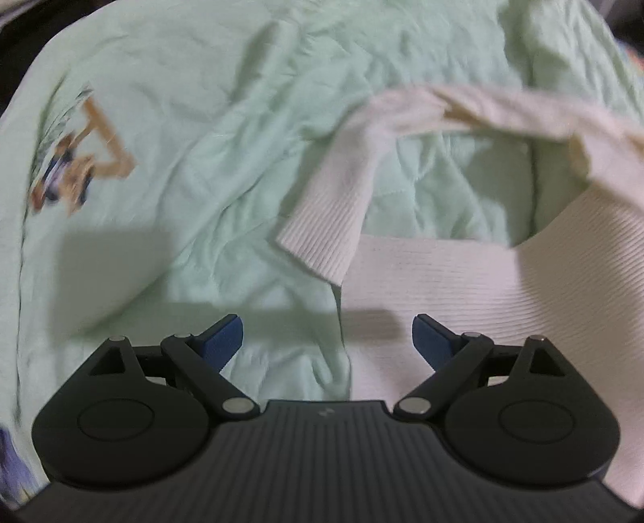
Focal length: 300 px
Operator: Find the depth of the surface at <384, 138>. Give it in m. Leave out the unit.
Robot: 0.184
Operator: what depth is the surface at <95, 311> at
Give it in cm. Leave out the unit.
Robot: 15.4
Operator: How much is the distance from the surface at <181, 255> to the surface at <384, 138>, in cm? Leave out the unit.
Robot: 14.9
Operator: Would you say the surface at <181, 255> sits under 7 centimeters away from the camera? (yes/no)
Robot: No
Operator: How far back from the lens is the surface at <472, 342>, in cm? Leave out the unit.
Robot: 8.7
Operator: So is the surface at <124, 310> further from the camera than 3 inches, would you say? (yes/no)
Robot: Yes
